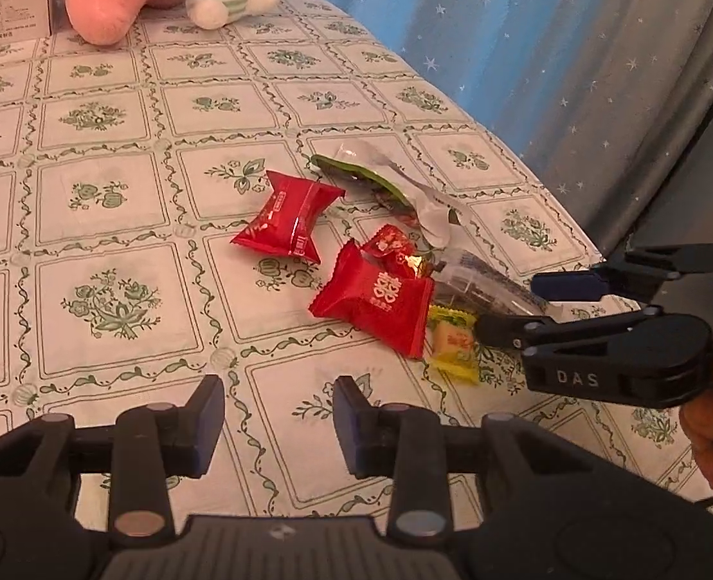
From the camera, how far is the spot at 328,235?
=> ~12.0 in
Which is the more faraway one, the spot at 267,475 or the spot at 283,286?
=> the spot at 283,286
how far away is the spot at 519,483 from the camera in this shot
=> ~2.8 in
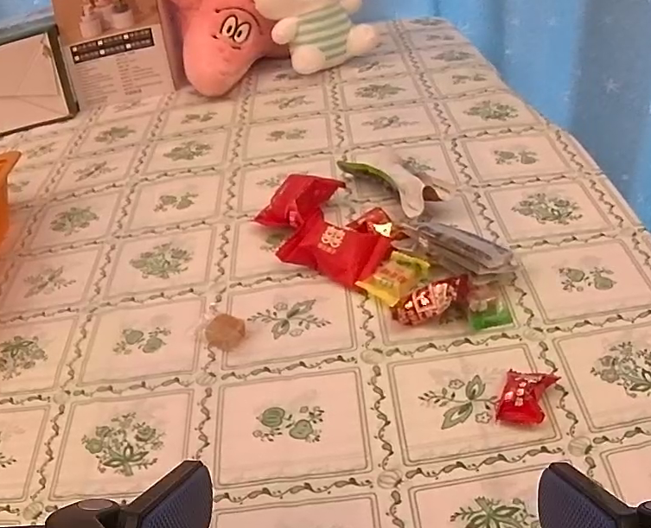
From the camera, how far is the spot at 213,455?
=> ~13.6 in
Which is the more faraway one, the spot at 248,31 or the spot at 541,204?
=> the spot at 248,31
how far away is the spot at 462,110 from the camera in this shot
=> ~25.3 in
